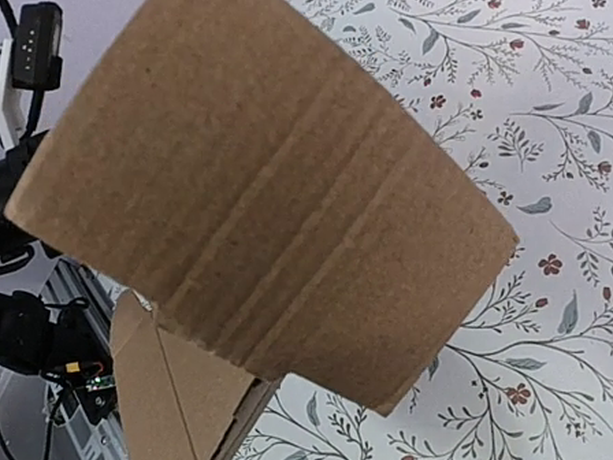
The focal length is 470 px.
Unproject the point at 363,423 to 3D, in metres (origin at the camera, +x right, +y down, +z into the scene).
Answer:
(0.045, 0.147, 0.334)

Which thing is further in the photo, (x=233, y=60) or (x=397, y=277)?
(x=397, y=277)

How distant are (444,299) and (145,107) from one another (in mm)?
66

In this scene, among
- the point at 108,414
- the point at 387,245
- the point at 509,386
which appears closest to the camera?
the point at 387,245

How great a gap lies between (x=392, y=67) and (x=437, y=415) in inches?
14.01

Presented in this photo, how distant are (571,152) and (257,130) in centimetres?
35.4

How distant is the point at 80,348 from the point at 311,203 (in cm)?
53.9

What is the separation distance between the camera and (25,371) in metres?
0.460

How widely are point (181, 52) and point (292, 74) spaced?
0.056ft

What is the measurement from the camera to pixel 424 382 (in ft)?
1.064

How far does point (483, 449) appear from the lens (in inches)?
11.03

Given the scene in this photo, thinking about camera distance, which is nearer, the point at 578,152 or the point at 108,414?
the point at 578,152

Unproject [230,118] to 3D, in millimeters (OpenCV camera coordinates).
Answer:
(-11, -16, 66)

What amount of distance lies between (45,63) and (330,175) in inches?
9.03

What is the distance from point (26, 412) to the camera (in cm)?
56.8

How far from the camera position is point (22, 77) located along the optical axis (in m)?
0.220

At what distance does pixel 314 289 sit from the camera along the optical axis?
80 mm

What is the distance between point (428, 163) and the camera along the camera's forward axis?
0.083 metres

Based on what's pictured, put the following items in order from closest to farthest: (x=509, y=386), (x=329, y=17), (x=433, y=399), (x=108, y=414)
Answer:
(x=509, y=386) → (x=433, y=399) → (x=108, y=414) → (x=329, y=17)

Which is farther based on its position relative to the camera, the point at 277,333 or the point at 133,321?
the point at 133,321

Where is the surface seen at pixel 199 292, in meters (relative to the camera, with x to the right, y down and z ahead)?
(-0.017, 0.010, 0.073)

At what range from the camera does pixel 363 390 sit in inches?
3.53

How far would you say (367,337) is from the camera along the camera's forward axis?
0.087 m
